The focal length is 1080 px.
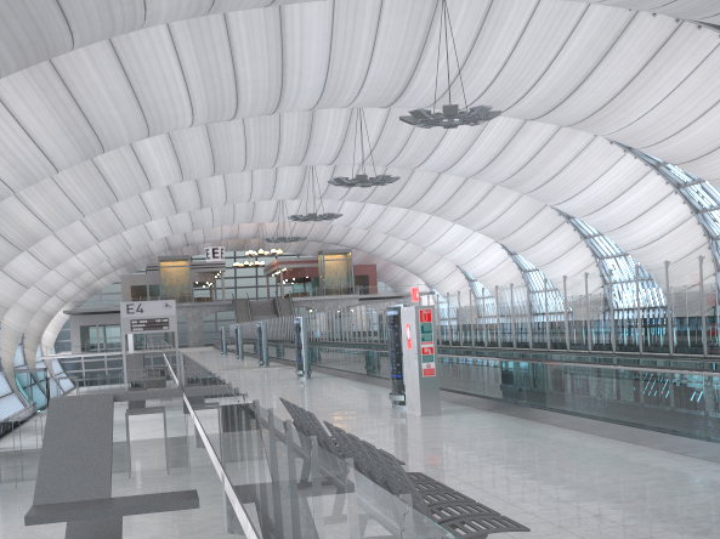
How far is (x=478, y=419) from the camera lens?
1639 cm

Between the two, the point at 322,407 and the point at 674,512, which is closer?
the point at 674,512

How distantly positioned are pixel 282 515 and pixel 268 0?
93.0 ft

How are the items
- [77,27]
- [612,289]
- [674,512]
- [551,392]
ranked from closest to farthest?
[674,512]
[551,392]
[612,289]
[77,27]

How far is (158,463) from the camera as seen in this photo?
184 feet

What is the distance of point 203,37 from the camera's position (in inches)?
1681

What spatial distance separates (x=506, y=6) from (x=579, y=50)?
4458mm

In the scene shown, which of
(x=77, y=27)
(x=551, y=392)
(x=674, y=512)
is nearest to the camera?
(x=674, y=512)

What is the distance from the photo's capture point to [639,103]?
4974 centimetres

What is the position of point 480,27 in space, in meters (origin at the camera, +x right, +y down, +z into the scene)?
(5.01, -10.04, 44.93)

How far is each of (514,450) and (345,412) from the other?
7435mm

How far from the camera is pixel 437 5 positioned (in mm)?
43535

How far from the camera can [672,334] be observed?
1460cm

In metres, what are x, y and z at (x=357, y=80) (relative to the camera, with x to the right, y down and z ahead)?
(-0.06, -8.25, 47.86)

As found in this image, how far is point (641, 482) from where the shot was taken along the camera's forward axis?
9.45 m

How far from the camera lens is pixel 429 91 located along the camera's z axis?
4980 cm

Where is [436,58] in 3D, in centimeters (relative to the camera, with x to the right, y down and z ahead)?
(332, -904, 4664)

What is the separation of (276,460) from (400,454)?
627 cm

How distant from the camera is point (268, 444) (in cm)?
701

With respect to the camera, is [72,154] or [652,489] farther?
[72,154]

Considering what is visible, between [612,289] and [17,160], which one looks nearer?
[612,289]

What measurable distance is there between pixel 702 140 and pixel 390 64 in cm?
1609

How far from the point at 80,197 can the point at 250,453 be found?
57011mm
